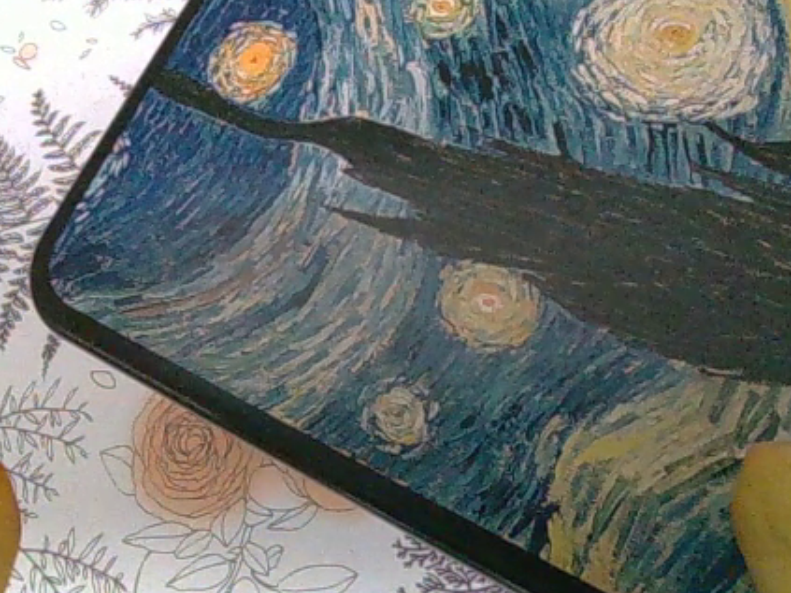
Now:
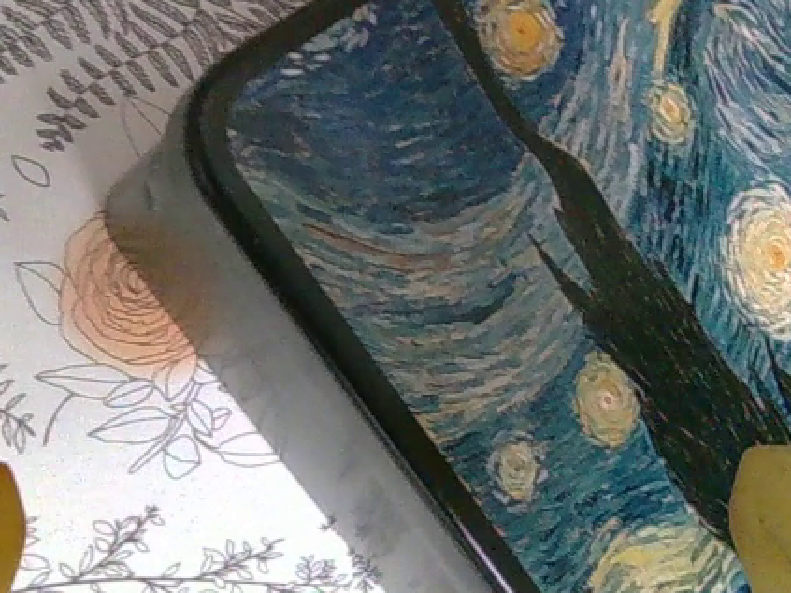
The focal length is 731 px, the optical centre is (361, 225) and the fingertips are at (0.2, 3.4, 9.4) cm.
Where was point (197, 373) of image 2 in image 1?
[247, 515]
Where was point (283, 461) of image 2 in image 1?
[348, 590]
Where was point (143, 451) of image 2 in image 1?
out of view
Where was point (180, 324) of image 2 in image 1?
[226, 473]
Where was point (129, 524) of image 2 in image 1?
out of view
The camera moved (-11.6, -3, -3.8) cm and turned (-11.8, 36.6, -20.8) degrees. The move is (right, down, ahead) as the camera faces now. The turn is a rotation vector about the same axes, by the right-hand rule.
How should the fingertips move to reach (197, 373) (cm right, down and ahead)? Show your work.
In image 1: (247, 515)
Lens distortion: small
Without the rotation = (247, 515) rotated by (11.8, -36.6, 20.8) degrees = (-466, 251)
Disparity in x = -466 - 197 = -663 px
Pixels from centre = -466 - 361 = -827 px
Depth = (focal length × move right - pixels from centre × move ahead) / disparity = (731 × (-11.6) - (-827) × (-3.8)) / (-663) = (-8479.6 - 3142.6) / (-663) = -11622.2 / (-663) = 17.5 cm
Right of the camera = (x - centre x) × depth / focal length = (197 - 361) × 17.5 / 731 = -3.9 cm
Down from the camera = (y - centre y) × depth / focal length = (373 - 225) × 17.5 / 731 = 3.5 cm
Offset = (right, down, depth) - fingertips = (-3.9, 3.5, 17.5) - (0.2, 3.4, 9.4) = (-4.1, 0.1, 8.1) cm
Would closing now pinch that exact spot? no
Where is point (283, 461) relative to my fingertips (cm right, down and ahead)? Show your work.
In image 1: (348, 590)
Lens distortion: small
Without the rotation = (348, 590) rotated by (11.8, -36.6, 20.8) degrees = (-315, 366)
Disparity in x = -315 - 283 = -598 px
Pixels from centre = -315 - 361 = -676 px
Depth = (focal length × move right - pixels from centre × move ahead) / disparity = (731 × (-11.6) - (-676) × (-3.8)) / (-598) = (-8479.6 - 2568.8) / (-598) = -11048.4 / (-598) = 18.5 cm
Right of the camera = (x - centre x) × depth / focal length = (283 - 361) × 18.5 / 731 = -2.0 cm
Down from the camera = (y - centre y) × depth / focal length = (461 - 225) × 18.5 / 731 = 6.0 cm
Offset = (right, down, depth) - fingertips = (-2.0, 6.0, 18.5) - (0.2, 3.4, 9.4) = (-2.2, 2.6, 9.1) cm
Would closing now pinch that exact spot? no
